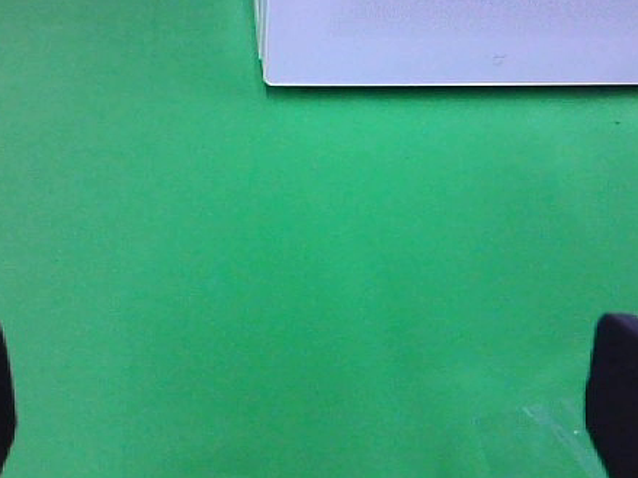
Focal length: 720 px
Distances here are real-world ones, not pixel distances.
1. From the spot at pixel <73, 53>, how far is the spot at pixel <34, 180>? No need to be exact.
13 cm
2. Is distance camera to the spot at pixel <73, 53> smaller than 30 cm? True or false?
false
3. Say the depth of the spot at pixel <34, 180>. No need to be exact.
Estimated at 44 cm.
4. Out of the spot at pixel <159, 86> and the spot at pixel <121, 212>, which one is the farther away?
The spot at pixel <159, 86>, it's more distant.
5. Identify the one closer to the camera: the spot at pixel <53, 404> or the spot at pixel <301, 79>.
It looks like the spot at pixel <53, 404> is nearer.
